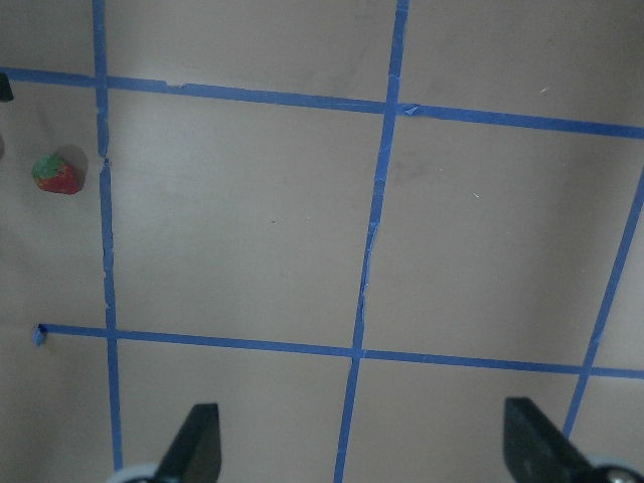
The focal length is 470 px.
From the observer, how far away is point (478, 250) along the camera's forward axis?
0.434m

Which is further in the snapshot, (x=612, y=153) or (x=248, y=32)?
(x=612, y=153)

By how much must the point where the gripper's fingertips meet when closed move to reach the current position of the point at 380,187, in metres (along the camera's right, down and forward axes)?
(0.039, -0.107, 0.255)

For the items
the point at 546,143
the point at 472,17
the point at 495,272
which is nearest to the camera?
the point at 472,17

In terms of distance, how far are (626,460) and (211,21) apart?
1.998 feet

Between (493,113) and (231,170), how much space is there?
0.230m

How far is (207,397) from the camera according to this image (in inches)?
18.96

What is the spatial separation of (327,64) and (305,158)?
0.079 m

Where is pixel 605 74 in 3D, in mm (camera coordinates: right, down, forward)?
(234, -140, 387)

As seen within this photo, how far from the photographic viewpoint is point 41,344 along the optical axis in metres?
0.460

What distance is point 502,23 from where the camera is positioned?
0.375m

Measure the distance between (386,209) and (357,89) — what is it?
0.107m

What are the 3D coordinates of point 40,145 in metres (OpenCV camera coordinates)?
(-0.244, -0.084, 0.401)

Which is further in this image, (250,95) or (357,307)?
(357,307)

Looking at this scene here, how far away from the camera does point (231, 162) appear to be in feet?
1.336

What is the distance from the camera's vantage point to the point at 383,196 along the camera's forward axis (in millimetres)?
418

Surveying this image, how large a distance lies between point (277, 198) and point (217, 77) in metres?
0.112

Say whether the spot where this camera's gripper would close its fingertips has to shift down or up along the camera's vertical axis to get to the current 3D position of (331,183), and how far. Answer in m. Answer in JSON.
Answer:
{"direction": "up", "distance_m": 0.110}

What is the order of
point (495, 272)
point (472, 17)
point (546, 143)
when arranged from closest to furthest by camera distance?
point (472, 17)
point (546, 143)
point (495, 272)

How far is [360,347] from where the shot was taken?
46.5 cm

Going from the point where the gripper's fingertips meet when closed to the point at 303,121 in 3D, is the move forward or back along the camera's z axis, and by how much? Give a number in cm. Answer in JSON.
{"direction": "forward", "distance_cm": 23.7}

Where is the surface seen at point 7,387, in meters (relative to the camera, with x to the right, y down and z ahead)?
(-0.324, 0.149, 0.476)

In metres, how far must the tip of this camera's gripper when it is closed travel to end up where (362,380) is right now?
0.328

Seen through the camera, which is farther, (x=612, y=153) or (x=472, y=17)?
(x=612, y=153)

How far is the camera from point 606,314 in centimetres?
45.5

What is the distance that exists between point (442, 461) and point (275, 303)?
25.8 centimetres

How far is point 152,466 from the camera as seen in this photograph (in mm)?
508
